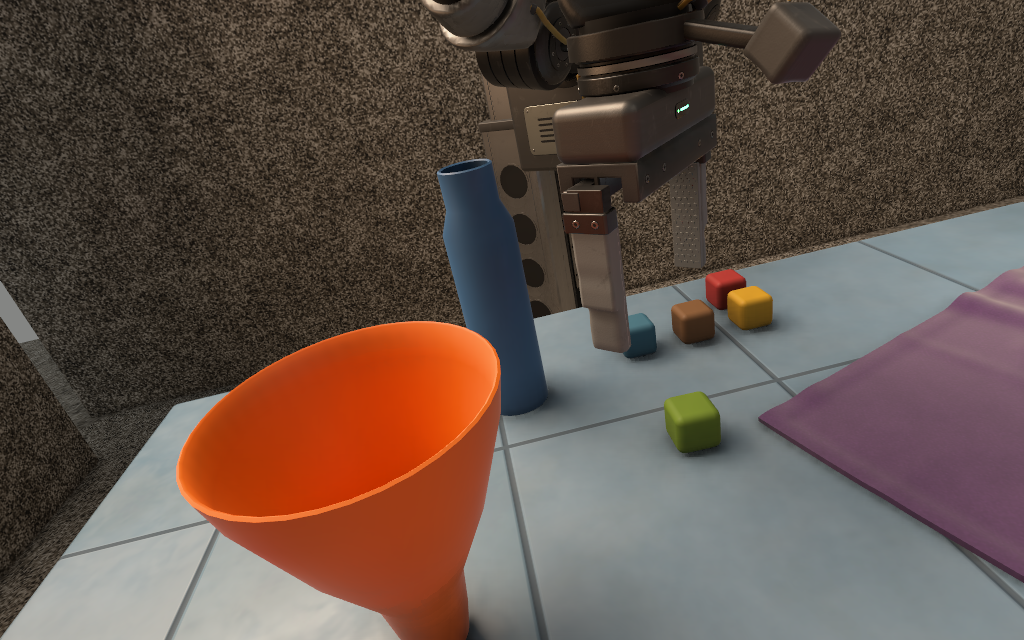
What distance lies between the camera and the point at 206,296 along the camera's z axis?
210.8 cm

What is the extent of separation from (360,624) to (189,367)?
2241 millimetres

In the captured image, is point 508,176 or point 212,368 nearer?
point 508,176

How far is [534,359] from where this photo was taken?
487 mm

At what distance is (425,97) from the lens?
1917mm

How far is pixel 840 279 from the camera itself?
604mm

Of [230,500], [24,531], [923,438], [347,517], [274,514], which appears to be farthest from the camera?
[24,531]

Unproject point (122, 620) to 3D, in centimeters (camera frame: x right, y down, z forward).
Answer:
(-26.9, 20.7, 37.7)

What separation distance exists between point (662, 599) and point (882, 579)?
11.9cm

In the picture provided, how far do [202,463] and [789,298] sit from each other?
563 mm

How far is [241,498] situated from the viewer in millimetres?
254

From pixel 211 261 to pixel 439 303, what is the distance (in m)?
0.867

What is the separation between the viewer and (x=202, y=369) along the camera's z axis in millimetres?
2233

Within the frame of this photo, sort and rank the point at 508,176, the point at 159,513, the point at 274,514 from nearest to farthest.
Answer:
the point at 274,514, the point at 159,513, the point at 508,176

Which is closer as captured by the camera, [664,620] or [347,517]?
[347,517]

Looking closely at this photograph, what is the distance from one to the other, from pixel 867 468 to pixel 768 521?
8.0 centimetres

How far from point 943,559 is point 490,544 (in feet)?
0.868

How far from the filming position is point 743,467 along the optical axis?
391 mm

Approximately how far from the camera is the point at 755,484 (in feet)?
1.231

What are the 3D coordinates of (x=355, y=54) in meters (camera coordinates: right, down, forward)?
(-0.524, -0.889, 1.833)

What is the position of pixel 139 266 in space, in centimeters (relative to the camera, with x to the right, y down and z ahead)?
(-138.0, -19.8, 202.7)

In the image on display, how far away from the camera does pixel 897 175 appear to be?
2.290 meters
